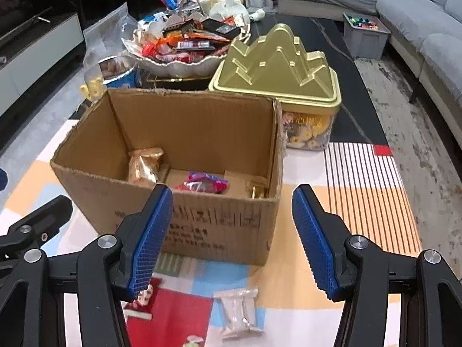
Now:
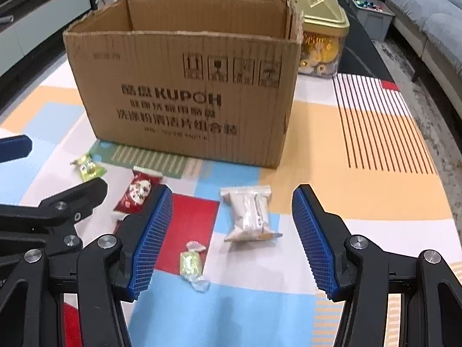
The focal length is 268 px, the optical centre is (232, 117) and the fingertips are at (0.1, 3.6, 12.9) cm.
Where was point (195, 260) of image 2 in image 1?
out of view
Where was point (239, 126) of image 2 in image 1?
[226, 245]
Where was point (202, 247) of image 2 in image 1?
[201, 339]
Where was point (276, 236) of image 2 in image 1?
[261, 332]
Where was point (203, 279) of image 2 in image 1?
out of view
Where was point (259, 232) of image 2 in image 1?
[246, 331]
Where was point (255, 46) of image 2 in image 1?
[234, 204]
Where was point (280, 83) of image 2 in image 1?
[260, 226]
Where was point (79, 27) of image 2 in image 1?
[64, 152]
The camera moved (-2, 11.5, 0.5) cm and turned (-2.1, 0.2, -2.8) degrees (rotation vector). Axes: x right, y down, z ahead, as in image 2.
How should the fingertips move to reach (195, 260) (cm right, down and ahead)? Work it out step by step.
In image 1: out of view, so can't triangulate
Estimated depth ≈ 20.4 cm
Right of the camera ≈ -3.1 cm
Down from the camera ≈ 12.2 cm
From the fingertips = (right, down, depth) - fingertips = (-3.1, 12.2, 20.4) - (0.1, 3.6, 12.9) = (-3.2, 8.6, 7.5) cm
Between the fingers? no
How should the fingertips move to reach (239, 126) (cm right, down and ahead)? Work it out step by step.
In image 1: (226, 245)
Lens distortion: too large to triangulate
Estimated depth ≈ 25.5 cm
Right of the camera = (x - centre x) × depth / focal length = (239 - 232) × 25.5 / 268 = 0.7 cm
Down from the camera = (y - centre y) × depth / focal length = (126 - 117) × 25.5 / 268 = 0.9 cm
From the fingertips = (right, down, depth) - fingertips = (0.7, 0.9, 25.5) - (0.1, 3.6, 12.9) = (0.6, -2.7, 12.6) cm
Between the fingers? no
